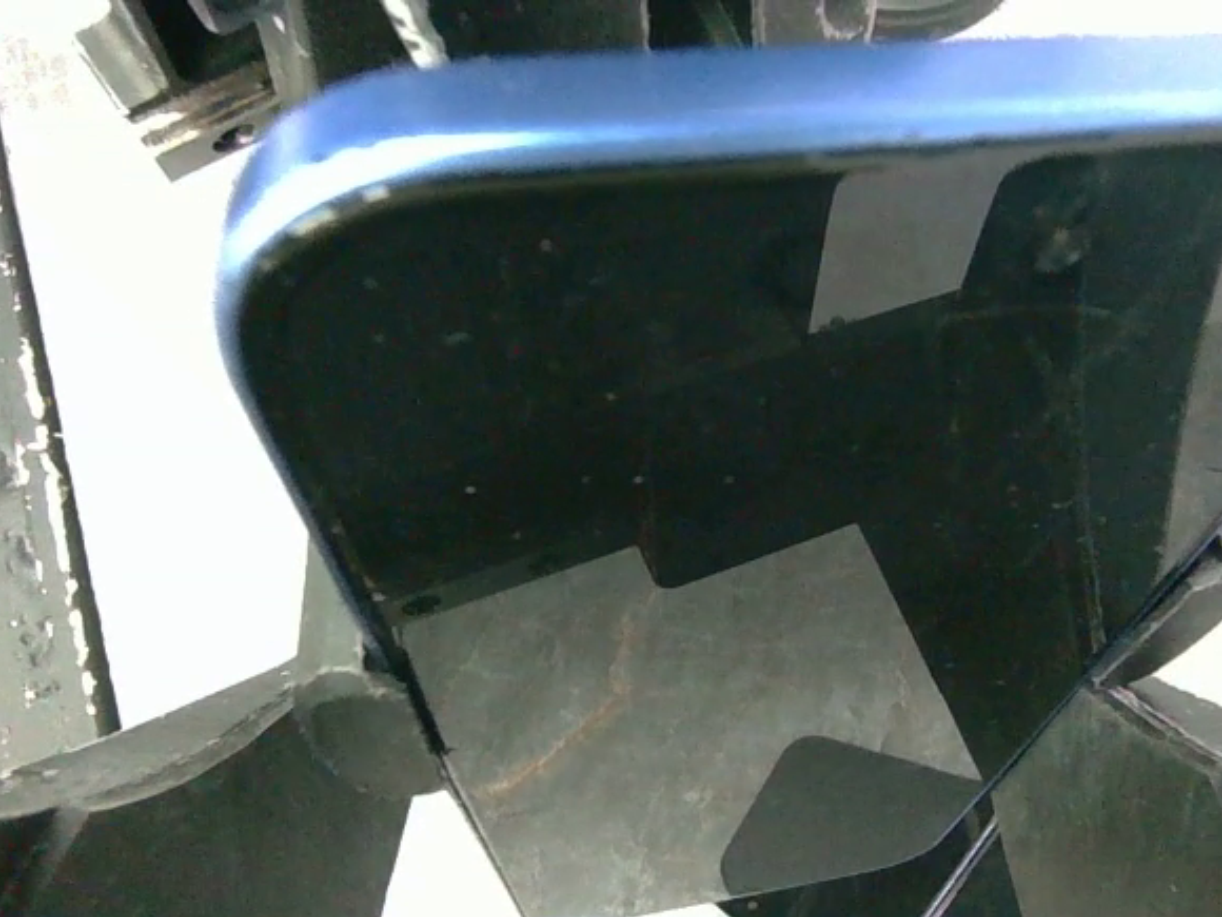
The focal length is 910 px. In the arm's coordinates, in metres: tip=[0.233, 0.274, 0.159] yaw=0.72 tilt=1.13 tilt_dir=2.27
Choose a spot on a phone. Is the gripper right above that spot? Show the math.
Phone: at (782, 363)
Going straight down, the gripper lands at: (698, 611)
Offset right in the picture ≈ 0.003 m
Offset up in the picture ≈ 0.004 m
Picture right, in the arm's axes = (cos(yaw), sin(yaw)) = (cos(0.72), sin(0.72)) = (0.752, 0.659)
Picture up, in the arm's axes = (-sin(yaw), cos(yaw)) = (-0.659, 0.752)
Move = offset right · picture right + offset up · picture up = 0.003 · (0.752, 0.659) + 0.004 · (-0.659, 0.752) = (0.000, 0.005) m
Goal = tip + move = (0.233, 0.274) + (0.000, 0.005) = (0.233, 0.279) m
Distance to move = √(0.000² + 0.005²) = 0.005 m
Lined up (within 0.02 m)? 0.005 < 0.02, so yes
